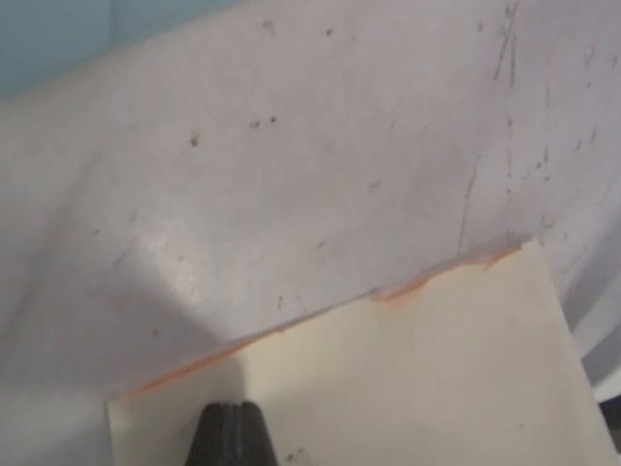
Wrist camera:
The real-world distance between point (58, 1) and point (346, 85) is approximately 0.049 metres.
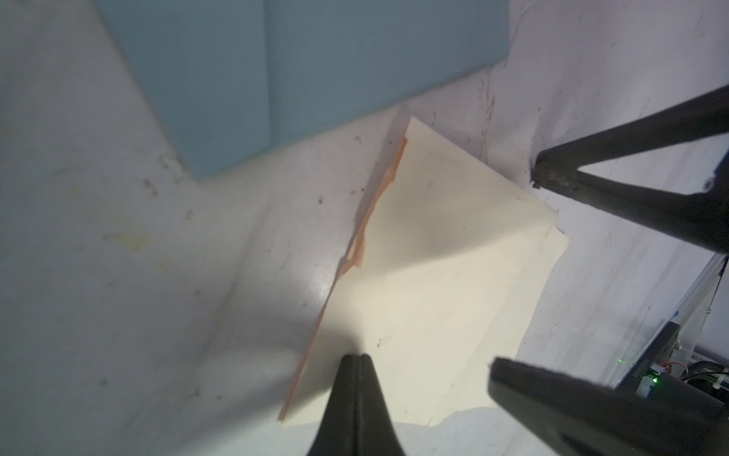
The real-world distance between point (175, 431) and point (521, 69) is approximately 0.163 metres.
